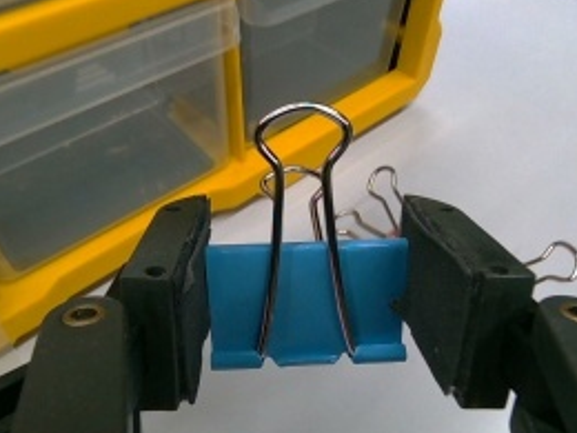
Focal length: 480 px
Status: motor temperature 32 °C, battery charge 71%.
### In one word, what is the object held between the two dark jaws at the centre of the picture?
Clip

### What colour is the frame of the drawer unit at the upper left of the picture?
The frame of the drawer unit is yellow.

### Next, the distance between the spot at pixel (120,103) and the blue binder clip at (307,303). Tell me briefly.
Just about 0.116 m.

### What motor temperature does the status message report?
The reported motor temperature is 32 °C.

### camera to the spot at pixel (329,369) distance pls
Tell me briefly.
Maybe 0.191 m.

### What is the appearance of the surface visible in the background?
The surface is smooth, plain and whitish grey.

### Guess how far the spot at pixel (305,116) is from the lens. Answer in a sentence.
Its depth is about 0.255 m.

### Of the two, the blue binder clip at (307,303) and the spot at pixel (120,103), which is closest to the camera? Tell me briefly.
Going with the blue binder clip at (307,303).

